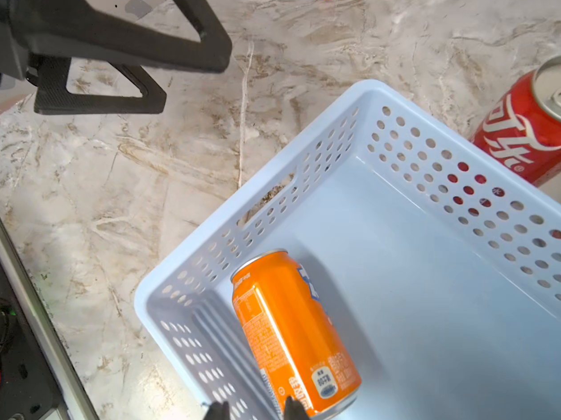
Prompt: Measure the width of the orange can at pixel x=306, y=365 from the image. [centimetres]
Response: 5.9 centimetres

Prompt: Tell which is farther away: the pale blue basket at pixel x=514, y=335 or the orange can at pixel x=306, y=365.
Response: the pale blue basket

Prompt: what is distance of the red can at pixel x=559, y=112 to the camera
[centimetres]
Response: 19.1 centimetres

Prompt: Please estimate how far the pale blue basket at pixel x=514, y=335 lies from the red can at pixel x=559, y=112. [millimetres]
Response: 162 millimetres

